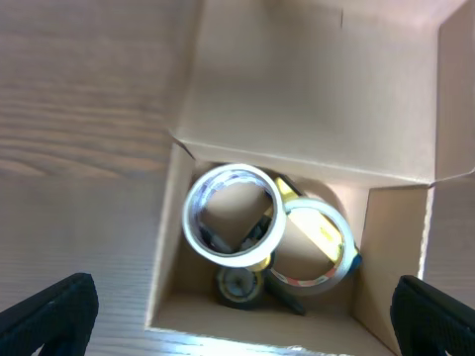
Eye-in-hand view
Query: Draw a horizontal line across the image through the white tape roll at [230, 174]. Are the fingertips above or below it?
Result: In the image, the fingertips are below the white tape roll at [230, 174].
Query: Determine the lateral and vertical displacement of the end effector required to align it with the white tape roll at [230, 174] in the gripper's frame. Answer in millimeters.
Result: The gripper should go 12 millimeters left and 59 millimeters down.
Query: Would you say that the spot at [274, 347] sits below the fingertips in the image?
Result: Yes.
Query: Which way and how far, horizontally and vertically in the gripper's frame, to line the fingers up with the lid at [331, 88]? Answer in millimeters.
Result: The sideways and vertical offset from the gripper's axis to the lid at [331, 88] is 67 millimeters right and 27 millimeters up.
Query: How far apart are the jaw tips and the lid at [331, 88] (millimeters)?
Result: The gap is 189 millimeters.
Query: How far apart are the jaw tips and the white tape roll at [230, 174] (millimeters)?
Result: The gap is 215 millimeters.
